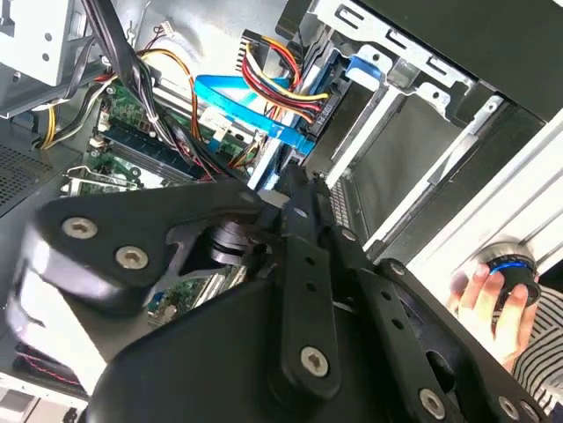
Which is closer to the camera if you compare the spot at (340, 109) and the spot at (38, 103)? The spot at (340, 109) is closer to the camera.
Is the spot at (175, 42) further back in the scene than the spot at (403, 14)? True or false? True.
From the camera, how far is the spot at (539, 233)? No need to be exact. Close to 40 cm.
